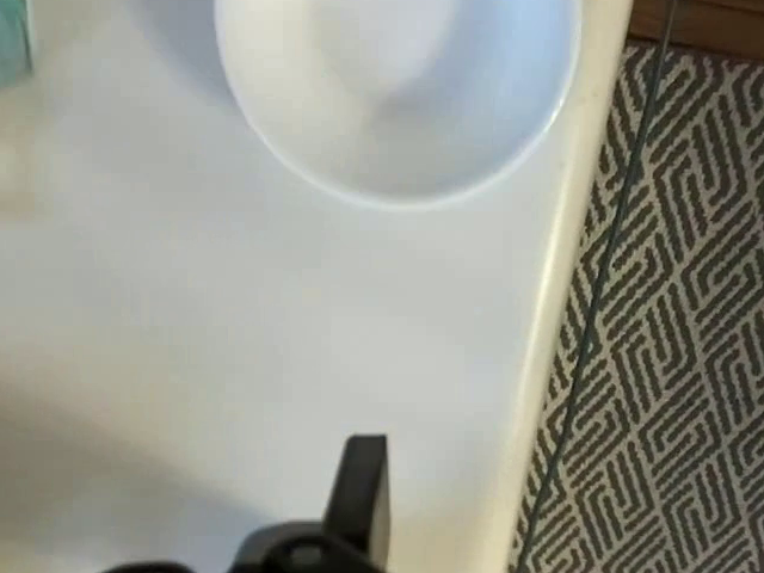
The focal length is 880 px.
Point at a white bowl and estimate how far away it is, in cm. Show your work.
Position in the image: (399, 28)
Edges: (223, 65), (574, 65)
Apparent span = 574 - 223 = 351 px
Physical span ~ 13.3 cm
Distance from the camera = focal length * physical span / apparent span = 880 * 13.3 / 351 = 33.3 cm
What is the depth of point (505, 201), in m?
0.388
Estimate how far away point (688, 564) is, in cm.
156.5
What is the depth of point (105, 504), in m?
0.461
